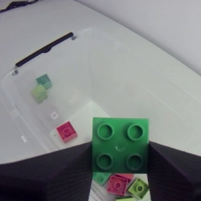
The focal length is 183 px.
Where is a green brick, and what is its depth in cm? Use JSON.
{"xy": [120, 145], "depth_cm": 9.4}
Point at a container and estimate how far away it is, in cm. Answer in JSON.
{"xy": [137, 76], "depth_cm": 27.7}
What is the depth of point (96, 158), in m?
0.091
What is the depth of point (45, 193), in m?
0.037
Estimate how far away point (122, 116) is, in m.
0.366
